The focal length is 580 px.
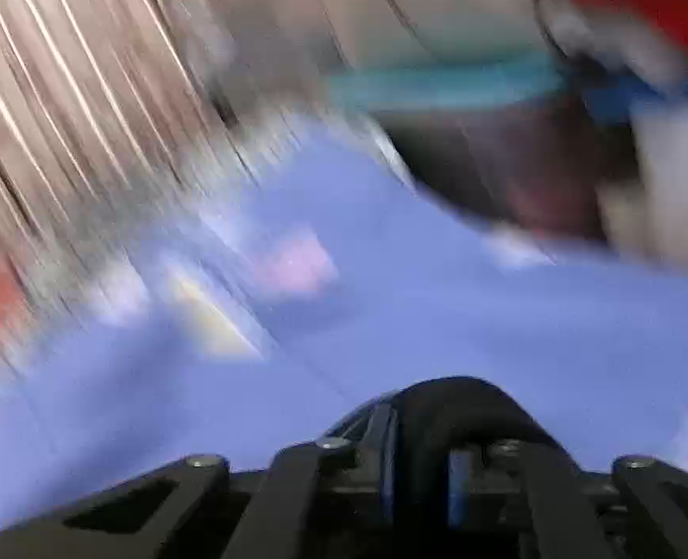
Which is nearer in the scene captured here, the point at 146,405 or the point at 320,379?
the point at 320,379

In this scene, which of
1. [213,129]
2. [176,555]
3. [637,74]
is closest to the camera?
[176,555]

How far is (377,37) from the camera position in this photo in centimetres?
62.7

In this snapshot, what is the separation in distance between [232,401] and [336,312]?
0.124 meters

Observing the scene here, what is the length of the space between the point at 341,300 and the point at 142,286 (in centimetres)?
23.2

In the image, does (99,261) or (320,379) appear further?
(99,261)

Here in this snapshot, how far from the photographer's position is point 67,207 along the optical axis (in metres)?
1.228

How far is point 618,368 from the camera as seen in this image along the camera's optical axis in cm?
33.1

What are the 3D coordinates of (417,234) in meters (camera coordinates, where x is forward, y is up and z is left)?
(0.575, 0.045, -0.072)

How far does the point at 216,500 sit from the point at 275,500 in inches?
0.40

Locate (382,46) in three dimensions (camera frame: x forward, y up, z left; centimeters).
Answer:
(63.3, 26.4, -3.9)

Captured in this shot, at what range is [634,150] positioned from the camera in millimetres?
527

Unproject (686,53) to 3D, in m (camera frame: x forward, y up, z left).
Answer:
(0.344, 0.163, -0.238)

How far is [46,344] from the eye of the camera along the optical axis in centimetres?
60.6

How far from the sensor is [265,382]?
1.658ft

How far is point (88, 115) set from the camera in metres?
1.195

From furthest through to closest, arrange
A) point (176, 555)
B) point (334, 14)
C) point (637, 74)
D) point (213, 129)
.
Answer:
point (213, 129) → point (334, 14) → point (637, 74) → point (176, 555)

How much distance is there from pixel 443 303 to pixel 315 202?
22.1cm

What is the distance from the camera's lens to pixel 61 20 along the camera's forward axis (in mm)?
1097

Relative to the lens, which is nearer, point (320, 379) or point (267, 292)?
point (320, 379)

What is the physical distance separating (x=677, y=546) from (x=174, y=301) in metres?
0.587

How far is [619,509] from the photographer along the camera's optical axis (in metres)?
0.073

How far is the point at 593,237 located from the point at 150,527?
590mm
